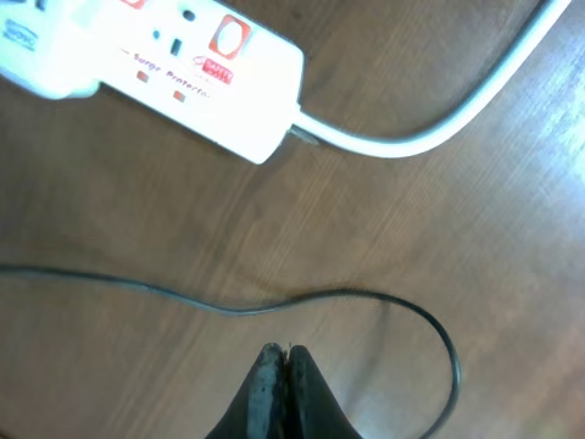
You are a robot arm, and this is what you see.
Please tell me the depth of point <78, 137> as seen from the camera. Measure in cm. Approximately 25.7 centimetres.
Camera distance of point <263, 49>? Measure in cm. Approximately 21.3 centimetres.
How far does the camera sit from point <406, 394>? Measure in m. Approximately 0.296 metres.
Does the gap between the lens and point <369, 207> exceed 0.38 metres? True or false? False.
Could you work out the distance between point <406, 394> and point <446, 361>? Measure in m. Approximately 0.040 metres.
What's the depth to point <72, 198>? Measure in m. Approximately 0.269 metres.
